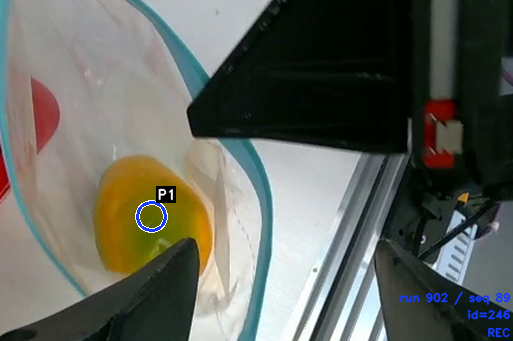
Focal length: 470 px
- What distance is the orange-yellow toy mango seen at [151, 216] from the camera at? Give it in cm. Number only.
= 24.6
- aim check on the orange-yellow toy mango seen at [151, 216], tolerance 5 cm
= no
